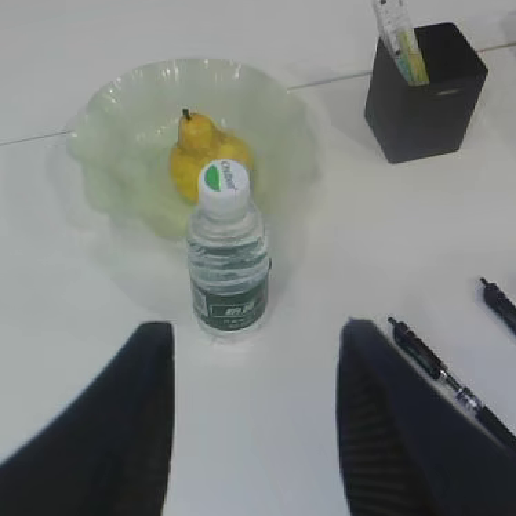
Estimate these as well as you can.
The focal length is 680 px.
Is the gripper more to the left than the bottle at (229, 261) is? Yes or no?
No

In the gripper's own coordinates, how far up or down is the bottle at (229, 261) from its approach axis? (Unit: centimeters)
Down 13.0 cm

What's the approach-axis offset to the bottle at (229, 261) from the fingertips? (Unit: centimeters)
29.8 cm

